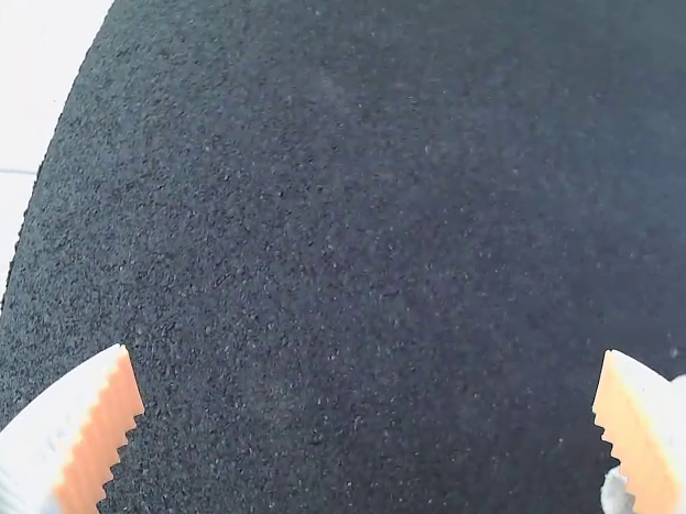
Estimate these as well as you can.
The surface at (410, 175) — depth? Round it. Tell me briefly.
It's 25 cm away.
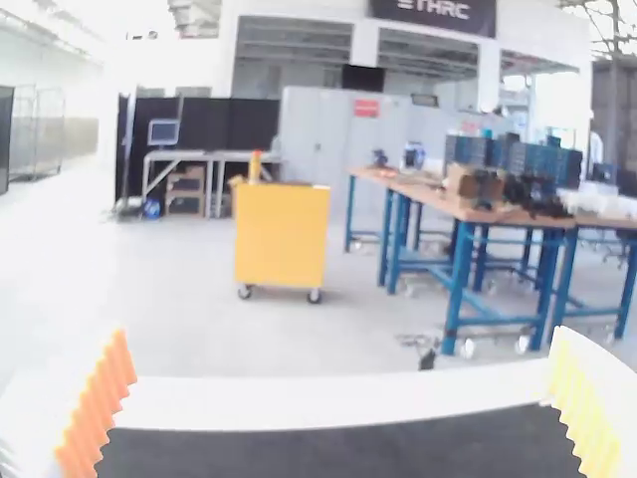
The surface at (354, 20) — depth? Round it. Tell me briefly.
It's 688 cm away.
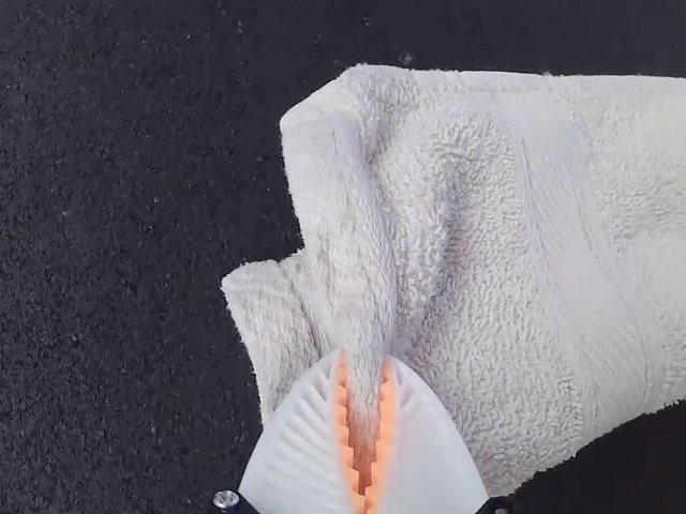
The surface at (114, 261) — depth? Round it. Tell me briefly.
It's 14 cm away.
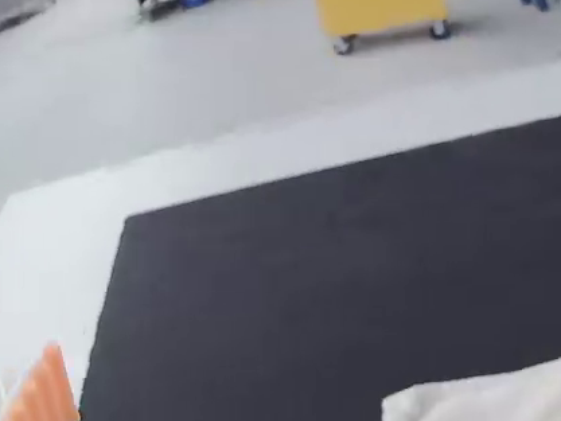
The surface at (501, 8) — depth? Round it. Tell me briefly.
It's 371 cm away.
